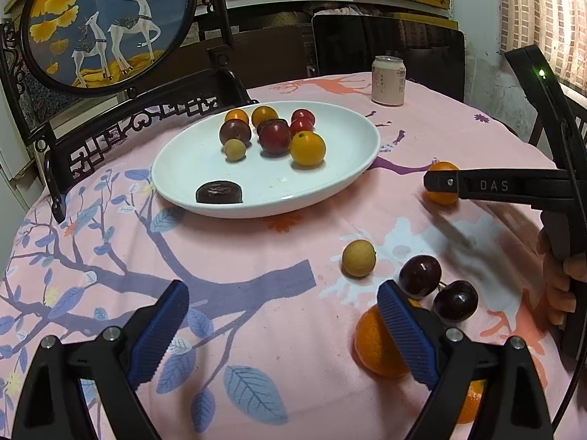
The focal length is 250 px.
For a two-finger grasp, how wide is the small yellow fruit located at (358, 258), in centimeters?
Something like 2.4 cm.

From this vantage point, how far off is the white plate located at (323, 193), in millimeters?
Estimated at 190 mm.

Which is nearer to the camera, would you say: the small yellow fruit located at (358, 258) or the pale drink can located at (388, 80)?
The small yellow fruit is nearer.

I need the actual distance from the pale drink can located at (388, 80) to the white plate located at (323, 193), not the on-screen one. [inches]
Somewhere around 13.0 in.

